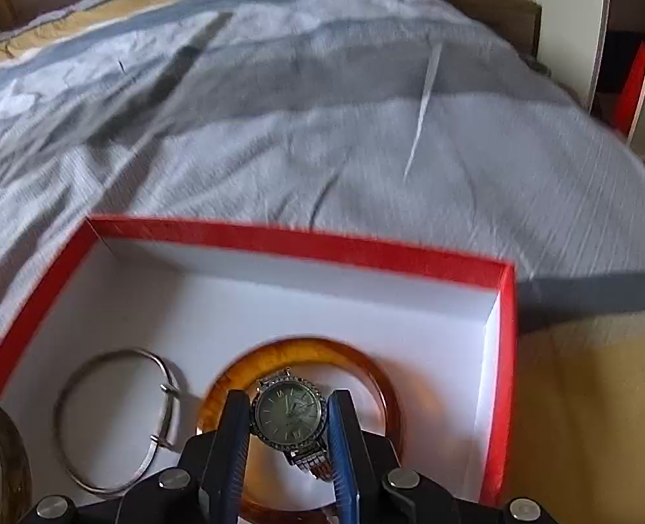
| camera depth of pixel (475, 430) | 13.2 centimeters. |
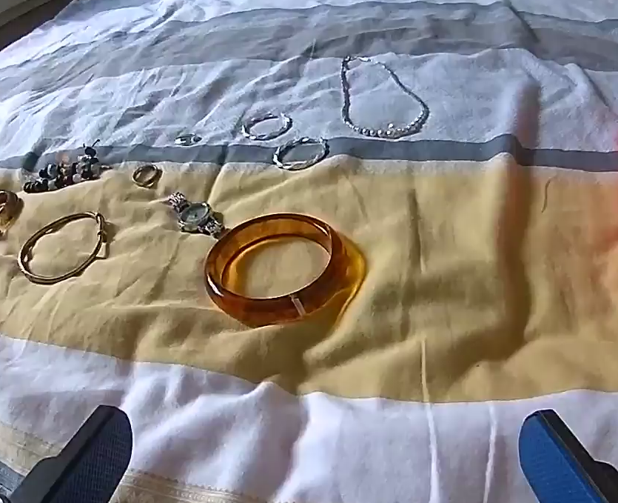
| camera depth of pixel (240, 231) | 26.3 centimeters. |
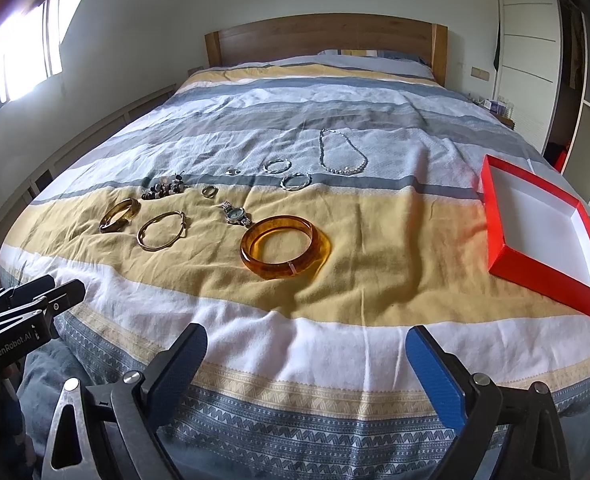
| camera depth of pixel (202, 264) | 22.0 centimeters. |
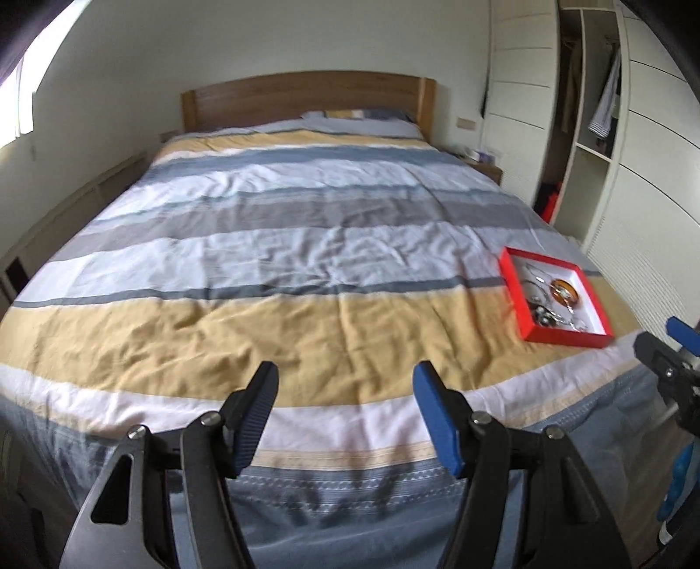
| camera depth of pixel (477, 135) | 176.7 centimeters. |
